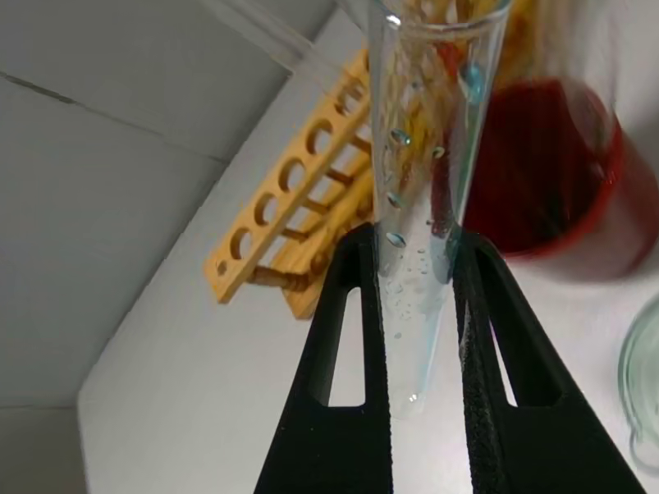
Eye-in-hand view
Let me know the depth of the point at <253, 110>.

53.8 centimetres

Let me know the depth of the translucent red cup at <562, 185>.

25.3 centimetres

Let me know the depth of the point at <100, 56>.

45.2 centimetres

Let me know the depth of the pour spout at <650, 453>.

23.2 centimetres

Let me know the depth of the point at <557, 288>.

28.2 centimetres

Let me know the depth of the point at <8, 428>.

72.8 centimetres

